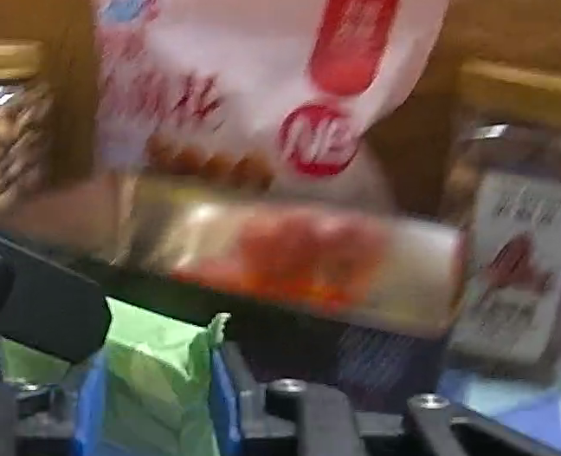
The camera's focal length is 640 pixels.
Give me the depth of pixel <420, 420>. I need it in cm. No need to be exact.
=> 9 cm
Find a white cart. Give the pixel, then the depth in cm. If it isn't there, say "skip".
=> skip
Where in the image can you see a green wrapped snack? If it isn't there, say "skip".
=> <164, 403>
